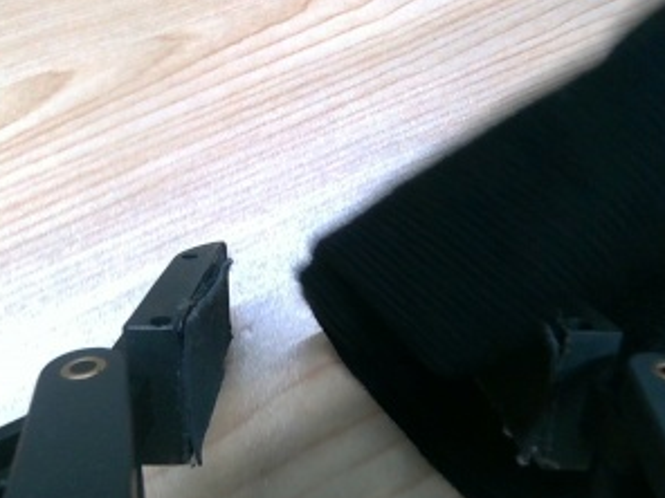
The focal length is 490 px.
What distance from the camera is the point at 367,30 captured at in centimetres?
16.2

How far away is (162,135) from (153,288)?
69 millimetres

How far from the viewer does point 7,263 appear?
0.357 feet

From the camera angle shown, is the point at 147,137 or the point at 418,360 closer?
the point at 418,360

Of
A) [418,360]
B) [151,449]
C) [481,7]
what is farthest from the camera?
[481,7]

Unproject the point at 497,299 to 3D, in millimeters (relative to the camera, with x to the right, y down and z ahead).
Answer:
(30, 9, 90)

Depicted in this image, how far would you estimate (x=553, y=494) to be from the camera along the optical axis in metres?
0.084

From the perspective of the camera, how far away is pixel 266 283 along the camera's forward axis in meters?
0.116

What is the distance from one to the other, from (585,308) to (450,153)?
5.4cm

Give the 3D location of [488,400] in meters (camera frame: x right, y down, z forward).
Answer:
(0.028, 0.027, 0.089)

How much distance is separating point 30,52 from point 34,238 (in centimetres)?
6.4

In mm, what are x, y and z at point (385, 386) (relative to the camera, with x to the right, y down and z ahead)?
(10, 27, 95)

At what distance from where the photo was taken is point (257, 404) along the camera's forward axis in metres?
0.103

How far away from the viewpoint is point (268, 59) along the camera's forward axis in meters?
0.150

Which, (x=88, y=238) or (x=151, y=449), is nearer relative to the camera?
(x=151, y=449)

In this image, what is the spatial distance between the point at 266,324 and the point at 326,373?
0.70 inches

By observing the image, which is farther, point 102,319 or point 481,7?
point 481,7

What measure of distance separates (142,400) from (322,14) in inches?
5.50

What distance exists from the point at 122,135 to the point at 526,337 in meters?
0.111

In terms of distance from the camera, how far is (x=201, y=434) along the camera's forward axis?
0.075m

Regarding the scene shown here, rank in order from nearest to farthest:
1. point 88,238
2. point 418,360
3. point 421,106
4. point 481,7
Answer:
point 418,360 → point 88,238 → point 421,106 → point 481,7

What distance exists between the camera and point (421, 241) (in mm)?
99

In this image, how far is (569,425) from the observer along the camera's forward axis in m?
0.075
